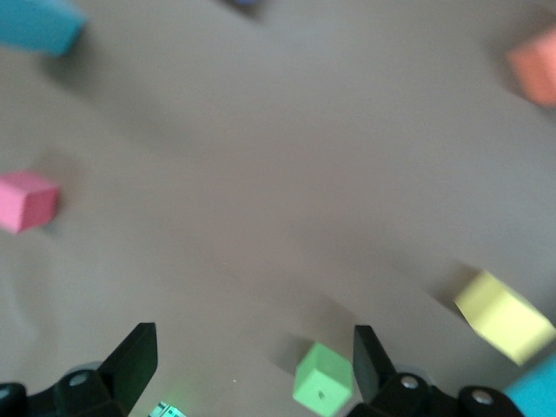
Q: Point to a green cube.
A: 322,375
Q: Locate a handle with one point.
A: not in frame
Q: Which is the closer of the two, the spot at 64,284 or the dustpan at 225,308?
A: not in this picture
